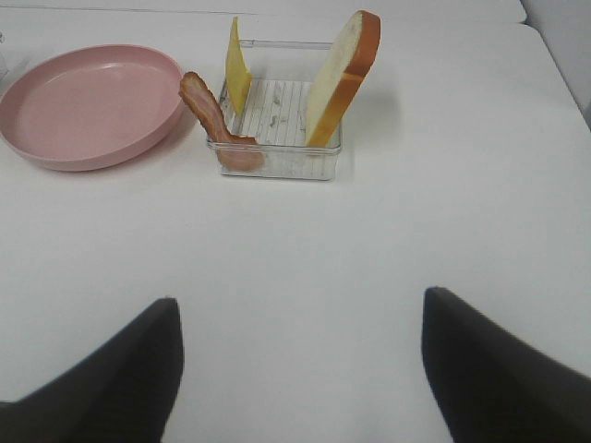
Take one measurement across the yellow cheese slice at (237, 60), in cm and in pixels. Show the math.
Physical span ~ 9.9 cm
Edge pixels: (233, 20), (242, 110)
Apparent span = sqrt((242 - 233)**2 + (110 - 20)**2) = 90 px
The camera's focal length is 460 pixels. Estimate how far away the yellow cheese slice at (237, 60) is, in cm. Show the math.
Distance from the camera = focal length * physical span / apparent span = 460 * 9.9 / 90 = 50.6 cm
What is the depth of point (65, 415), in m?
0.07
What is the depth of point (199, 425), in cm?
33.1
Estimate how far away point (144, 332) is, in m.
0.10
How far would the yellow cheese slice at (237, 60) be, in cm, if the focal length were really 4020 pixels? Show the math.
Distance from the camera = focal length * physical span / apparent span = 4020 * 9.9 / 90 = 442.2 cm
